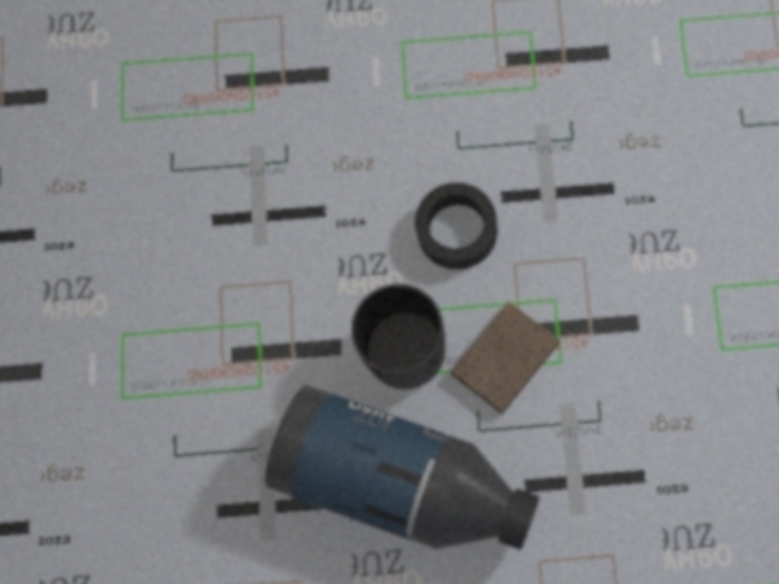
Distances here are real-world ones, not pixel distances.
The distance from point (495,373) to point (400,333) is 6.0 centimeters.
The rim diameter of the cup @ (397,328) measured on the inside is 4.5 centimeters.
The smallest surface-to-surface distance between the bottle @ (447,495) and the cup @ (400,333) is 1.7 centimeters.
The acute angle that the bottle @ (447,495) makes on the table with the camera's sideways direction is 21°.
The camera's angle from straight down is 17°.
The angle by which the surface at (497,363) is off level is 0°.
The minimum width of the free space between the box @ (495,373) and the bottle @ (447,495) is 2.9 centimeters.
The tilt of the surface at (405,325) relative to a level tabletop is 1°.
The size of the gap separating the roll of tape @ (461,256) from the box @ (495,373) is 3.0 centimeters.
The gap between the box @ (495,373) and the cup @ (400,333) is 0.6 centimeters.
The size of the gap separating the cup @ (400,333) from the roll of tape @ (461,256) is 2.9 centimeters.
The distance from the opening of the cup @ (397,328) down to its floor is 4.9 centimeters.
